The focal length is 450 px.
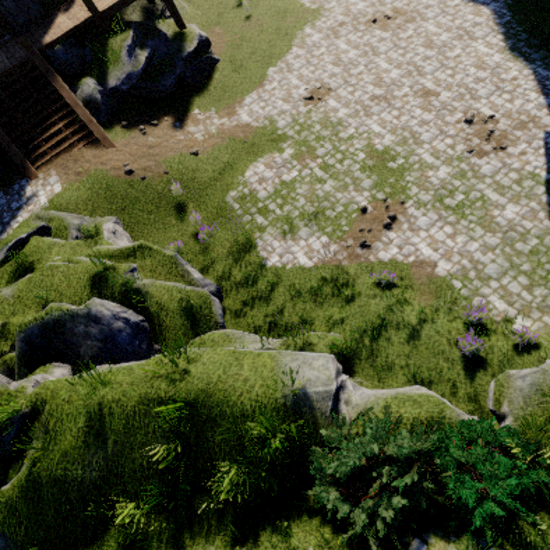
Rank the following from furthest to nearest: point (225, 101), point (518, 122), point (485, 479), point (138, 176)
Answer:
1. point (225, 101)
2. point (138, 176)
3. point (518, 122)
4. point (485, 479)

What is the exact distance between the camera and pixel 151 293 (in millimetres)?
13427

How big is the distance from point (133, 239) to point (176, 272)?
384 cm

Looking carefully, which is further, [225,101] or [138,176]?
[225,101]

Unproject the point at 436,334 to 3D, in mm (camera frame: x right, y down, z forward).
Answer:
(4127, 1524, 10803)

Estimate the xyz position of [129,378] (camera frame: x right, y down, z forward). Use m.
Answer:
(-2.84, 2.13, 9.24)

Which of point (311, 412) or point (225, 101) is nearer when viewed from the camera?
point (311, 412)

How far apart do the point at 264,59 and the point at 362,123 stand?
781 cm

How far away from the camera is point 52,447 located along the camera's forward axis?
29.1ft

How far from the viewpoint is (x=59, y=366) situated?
11587 mm

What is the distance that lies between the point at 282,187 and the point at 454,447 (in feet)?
39.3

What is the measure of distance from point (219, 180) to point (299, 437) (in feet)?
41.2

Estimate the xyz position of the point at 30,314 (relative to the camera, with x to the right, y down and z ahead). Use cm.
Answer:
(-668, 123, 1353)

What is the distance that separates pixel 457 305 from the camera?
37.8ft

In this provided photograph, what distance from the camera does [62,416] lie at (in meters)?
9.16

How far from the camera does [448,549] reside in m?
6.47

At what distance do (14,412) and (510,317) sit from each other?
1151cm

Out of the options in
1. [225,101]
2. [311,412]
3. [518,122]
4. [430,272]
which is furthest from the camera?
[225,101]

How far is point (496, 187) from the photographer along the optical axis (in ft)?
43.9

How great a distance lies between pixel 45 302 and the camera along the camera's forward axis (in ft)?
45.0

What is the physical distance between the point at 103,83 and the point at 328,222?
1182cm

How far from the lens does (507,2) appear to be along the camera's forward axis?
19.2 metres

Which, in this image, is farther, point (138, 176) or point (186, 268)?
point (138, 176)
